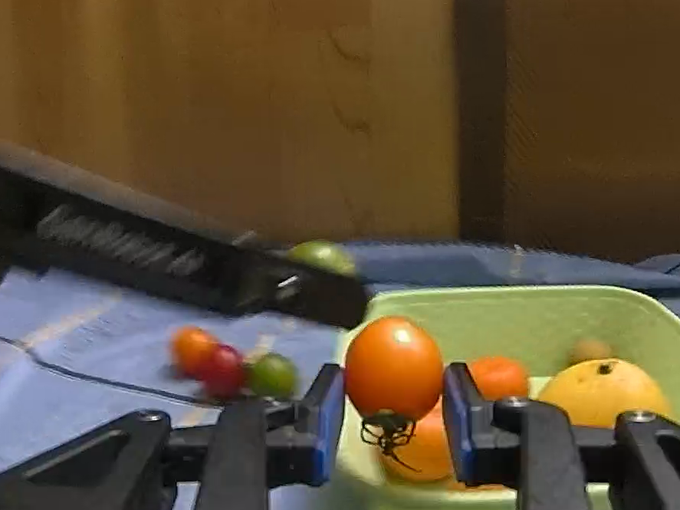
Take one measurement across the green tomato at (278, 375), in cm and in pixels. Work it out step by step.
Actual size ≈ 2.6 cm
Edge pixels: (249, 372), (298, 378)
Size in pixels = √((298 − 249)² + (378 − 372)²) = 49 px
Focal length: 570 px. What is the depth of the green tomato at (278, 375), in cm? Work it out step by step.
Depth = focal length × actual size / size in pixels = 570 × 2.6 / 49 = 30.2 cm
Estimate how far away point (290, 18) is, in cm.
44.7
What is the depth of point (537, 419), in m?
0.09
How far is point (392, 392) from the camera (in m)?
0.13
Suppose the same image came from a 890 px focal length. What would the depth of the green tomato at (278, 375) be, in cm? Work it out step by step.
Depth = focal length × actual size / size in pixels = 890 × 2.6 / 49 = 47.2 cm
